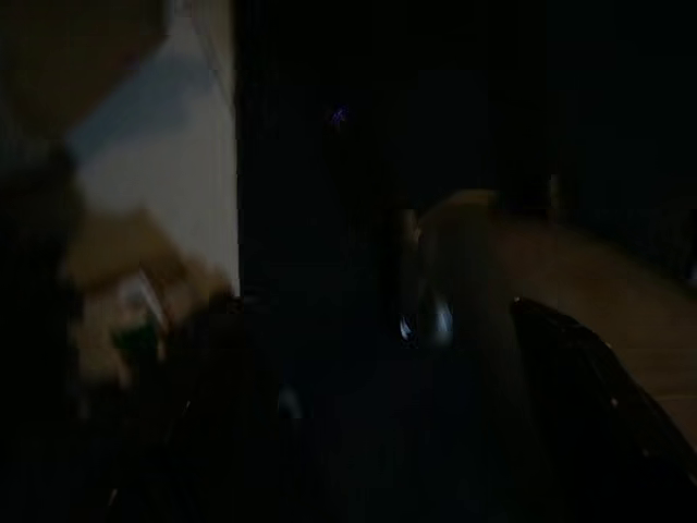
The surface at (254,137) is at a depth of 0.62 metres.
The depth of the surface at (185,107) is 0.60 metres.
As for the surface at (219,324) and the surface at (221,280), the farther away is the surface at (221,280).
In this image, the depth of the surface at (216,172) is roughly 0.62 metres.
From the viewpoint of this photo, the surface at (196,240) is 0.62 metres away.
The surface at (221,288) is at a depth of 0.60 metres.
